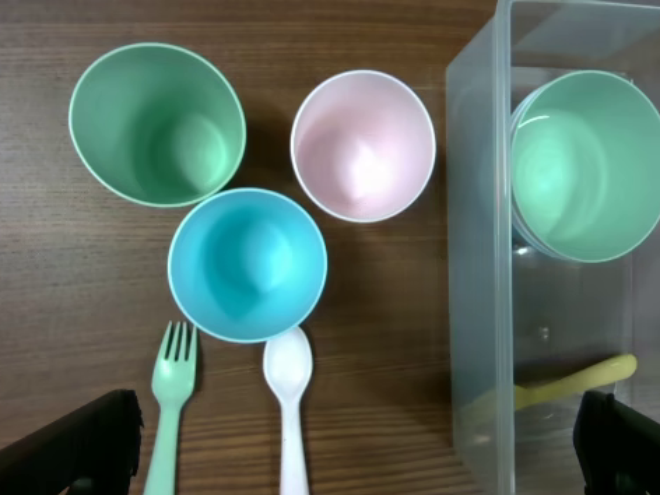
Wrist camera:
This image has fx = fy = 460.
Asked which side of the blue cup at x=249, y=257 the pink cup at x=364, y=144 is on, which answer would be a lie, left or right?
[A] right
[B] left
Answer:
[B] left
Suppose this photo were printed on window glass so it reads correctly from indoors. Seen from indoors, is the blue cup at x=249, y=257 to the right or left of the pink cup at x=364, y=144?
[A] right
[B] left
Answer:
[B] left
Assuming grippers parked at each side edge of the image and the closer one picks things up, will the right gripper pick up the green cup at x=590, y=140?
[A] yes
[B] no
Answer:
[A] yes
